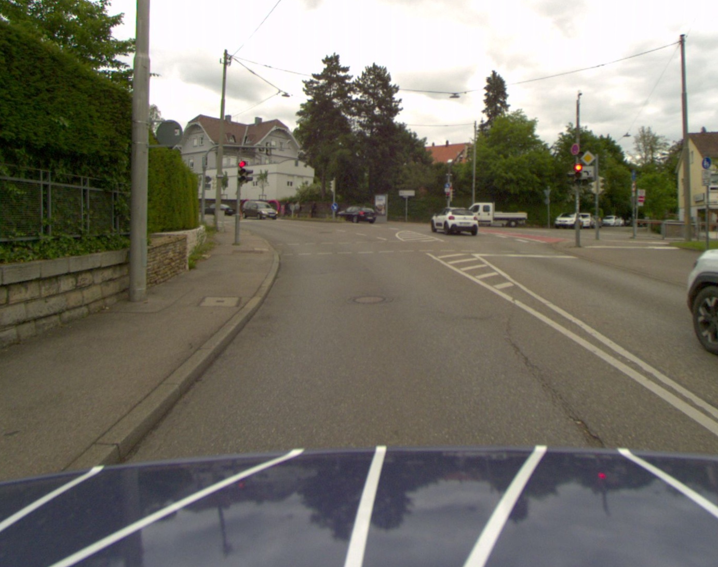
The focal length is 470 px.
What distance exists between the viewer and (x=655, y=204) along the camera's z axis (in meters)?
43.6

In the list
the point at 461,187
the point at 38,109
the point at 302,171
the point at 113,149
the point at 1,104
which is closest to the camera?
the point at 1,104

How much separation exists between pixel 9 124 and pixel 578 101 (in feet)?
58.9

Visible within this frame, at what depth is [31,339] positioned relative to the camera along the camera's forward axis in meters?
5.41

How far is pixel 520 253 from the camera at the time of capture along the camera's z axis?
15.9 m

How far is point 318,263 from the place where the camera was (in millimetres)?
14082

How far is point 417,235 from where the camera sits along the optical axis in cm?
2387

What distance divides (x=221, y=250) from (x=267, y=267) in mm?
4332

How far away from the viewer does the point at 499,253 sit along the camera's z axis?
16012mm

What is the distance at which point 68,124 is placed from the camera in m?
5.67

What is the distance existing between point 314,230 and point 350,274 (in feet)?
57.1

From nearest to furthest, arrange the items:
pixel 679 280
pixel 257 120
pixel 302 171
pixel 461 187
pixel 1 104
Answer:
pixel 1 104 → pixel 679 280 → pixel 461 187 → pixel 302 171 → pixel 257 120

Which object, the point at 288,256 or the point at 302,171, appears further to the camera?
the point at 302,171

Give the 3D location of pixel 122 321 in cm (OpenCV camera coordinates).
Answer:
(-319, 47, 677)

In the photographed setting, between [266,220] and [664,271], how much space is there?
1189 inches

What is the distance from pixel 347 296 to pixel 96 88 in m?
5.21

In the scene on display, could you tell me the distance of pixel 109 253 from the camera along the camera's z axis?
7.18 metres

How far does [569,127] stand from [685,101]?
32.2 metres

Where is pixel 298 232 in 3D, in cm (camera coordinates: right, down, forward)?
(-345, -311, 2767)

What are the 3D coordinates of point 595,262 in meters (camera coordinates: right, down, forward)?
(7.03, -0.63, 13.67)

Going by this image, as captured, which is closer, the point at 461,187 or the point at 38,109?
the point at 38,109

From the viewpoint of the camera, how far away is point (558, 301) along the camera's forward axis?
315 inches

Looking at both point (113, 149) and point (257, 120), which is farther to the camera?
point (257, 120)
